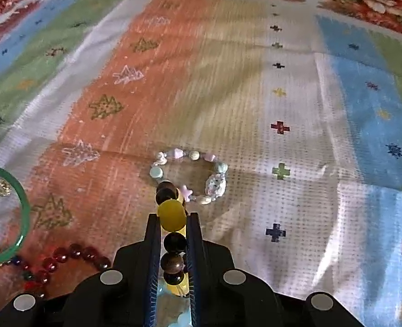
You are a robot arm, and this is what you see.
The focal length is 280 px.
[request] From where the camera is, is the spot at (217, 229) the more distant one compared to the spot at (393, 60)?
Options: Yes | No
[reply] No
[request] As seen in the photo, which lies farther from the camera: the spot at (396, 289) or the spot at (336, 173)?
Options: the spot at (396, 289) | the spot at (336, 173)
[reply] the spot at (336, 173)
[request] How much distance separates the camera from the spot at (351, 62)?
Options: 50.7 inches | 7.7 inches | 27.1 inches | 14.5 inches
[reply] 14.5 inches
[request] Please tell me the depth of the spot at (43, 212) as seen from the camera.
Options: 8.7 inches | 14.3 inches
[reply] 8.7 inches
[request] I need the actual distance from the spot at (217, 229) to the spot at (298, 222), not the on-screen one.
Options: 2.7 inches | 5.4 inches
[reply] 2.7 inches
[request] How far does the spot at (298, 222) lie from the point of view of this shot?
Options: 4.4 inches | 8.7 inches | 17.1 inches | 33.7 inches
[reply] 8.7 inches
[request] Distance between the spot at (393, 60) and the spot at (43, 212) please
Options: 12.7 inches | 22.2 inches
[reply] 22.2 inches
